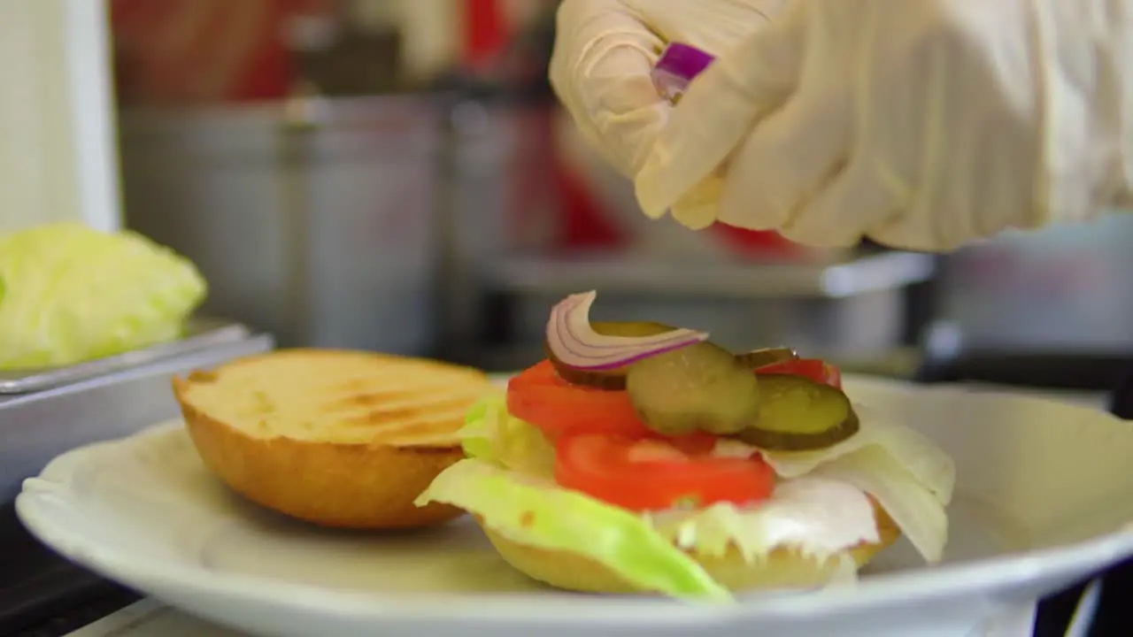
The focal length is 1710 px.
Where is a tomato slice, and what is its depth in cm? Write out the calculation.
Location: (655, 472)
Edge pixels: (555, 462), (773, 487)
Size in the image = √((773 - 555)² + (487 - 462)²) = 219 px
Actual size ≈ 6.1 cm
Depth = focal length × actual size / size in the image = 1710 × 6.1 / 219 = 47.6 cm
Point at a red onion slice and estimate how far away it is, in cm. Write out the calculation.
Location: (604, 347)
Edge pixels: (547, 331), (707, 339)
Size in the image = √((707 - 547)² + (339 - 331)²) = 160 px
Actual size ≈ 4.9 cm
Depth = focal length × actual size / size in the image = 1710 × 4.9 / 160 = 52.4 cm
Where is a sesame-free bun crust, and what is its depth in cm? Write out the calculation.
Location: (715, 565)
Edge pixels: (508, 563), (898, 535)
Size in the image = √((898 - 508)² + (563 - 535)²) = 391 px
Actual size ≈ 10.7 cm
Depth = focal length × actual size / size in the image = 1710 × 10.7 / 391 = 46.8 cm
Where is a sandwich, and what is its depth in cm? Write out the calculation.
Location: (688, 468)
Edge pixels: (466, 446), (951, 491)
Size in the image = √((951 - 466)² + (491 - 446)²) = 487 px
Actual size ≈ 13.9 cm
Depth = focal length × actual size / size in the image = 1710 × 13.9 / 487 = 48.8 cm
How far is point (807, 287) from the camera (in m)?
1.350
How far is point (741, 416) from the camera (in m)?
0.483
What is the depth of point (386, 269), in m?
1.361
